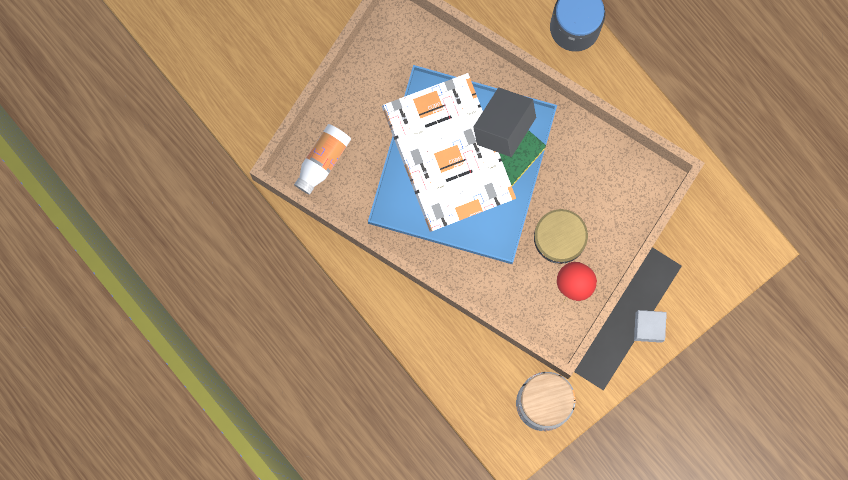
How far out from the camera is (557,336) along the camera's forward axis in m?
3.572

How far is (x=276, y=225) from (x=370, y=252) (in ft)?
2.835

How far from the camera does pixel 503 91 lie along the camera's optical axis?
11.573ft

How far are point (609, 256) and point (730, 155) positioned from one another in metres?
0.911

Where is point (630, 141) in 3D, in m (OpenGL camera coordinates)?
(0.334, 0.159, -3.614)

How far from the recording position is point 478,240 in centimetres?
358.9

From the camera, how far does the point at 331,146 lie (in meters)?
3.566

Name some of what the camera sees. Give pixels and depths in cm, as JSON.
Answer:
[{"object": "book", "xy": [447, 153], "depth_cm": 352.6}, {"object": "bottle", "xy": [322, 158], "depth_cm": 356.3}]

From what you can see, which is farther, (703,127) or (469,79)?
(703,127)

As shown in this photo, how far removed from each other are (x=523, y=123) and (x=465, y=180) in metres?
0.129

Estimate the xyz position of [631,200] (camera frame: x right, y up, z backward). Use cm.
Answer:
(33.5, 6.4, -360.2)

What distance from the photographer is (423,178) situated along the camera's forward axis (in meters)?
3.516

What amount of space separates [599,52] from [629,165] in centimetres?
19.3

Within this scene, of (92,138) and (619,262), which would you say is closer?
(619,262)

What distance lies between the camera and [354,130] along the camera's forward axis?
3.615 m

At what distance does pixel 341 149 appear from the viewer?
357.7cm

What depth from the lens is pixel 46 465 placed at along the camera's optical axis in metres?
4.338
